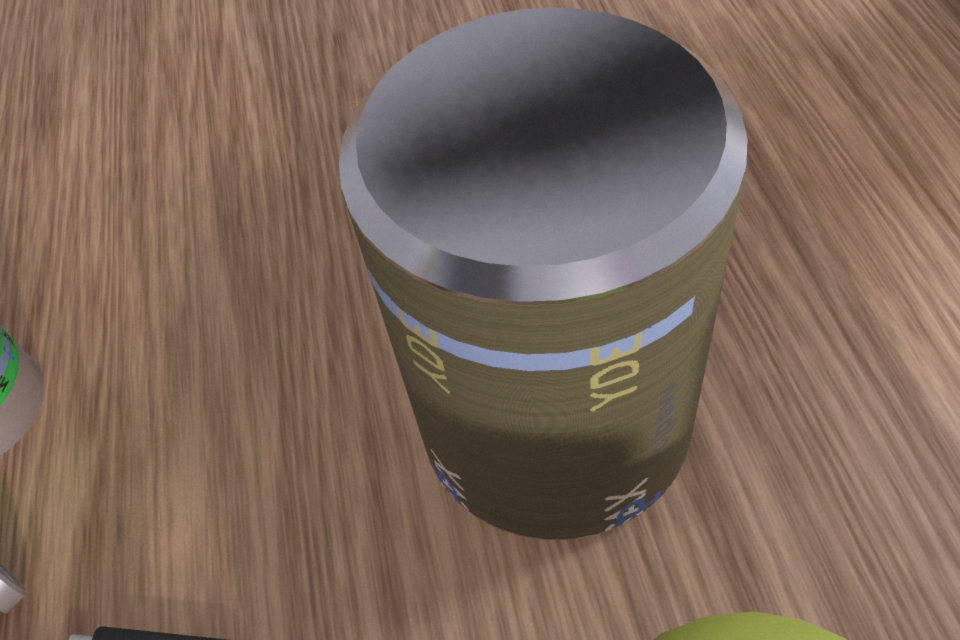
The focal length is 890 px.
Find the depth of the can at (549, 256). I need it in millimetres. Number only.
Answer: 142
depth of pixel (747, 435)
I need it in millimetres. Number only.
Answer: 241
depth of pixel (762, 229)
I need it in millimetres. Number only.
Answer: 281
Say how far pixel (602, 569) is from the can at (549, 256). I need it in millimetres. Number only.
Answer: 111
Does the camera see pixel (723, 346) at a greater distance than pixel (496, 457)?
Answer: yes
